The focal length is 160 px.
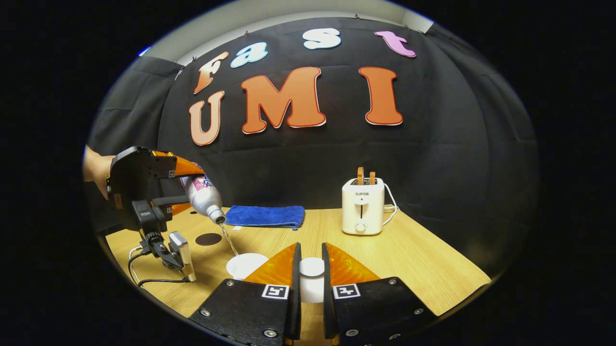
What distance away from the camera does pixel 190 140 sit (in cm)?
67.6

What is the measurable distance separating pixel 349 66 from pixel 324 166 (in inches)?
19.77

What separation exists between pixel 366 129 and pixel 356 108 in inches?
3.93

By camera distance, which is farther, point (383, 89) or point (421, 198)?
point (421, 198)

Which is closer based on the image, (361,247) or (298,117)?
(361,247)

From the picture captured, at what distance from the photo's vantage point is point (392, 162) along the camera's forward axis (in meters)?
0.529

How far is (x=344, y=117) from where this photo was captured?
524mm

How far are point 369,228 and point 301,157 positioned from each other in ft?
1.265

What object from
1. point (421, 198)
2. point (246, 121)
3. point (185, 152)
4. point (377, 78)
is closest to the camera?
point (377, 78)

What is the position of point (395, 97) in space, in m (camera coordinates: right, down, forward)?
(0.325, -0.342, 0.439)

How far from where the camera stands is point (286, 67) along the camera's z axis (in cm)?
50.7

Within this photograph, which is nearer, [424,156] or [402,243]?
[402,243]

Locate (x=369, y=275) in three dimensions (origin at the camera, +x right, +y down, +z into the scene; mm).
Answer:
(41, 75, 77)

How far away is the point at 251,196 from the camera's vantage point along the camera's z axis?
0.684 m

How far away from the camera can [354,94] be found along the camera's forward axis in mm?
486

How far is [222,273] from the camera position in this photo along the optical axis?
229 mm

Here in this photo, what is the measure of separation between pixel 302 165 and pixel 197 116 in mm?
711

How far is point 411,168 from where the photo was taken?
0.510 m

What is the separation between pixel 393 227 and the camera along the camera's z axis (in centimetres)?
39.6

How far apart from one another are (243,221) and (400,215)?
1.917ft

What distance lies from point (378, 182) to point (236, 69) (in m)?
0.901

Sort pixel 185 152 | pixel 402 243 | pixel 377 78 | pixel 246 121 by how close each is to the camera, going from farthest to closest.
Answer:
pixel 185 152
pixel 246 121
pixel 377 78
pixel 402 243

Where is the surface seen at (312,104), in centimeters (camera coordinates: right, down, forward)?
(1.1, -31.9, 53.2)
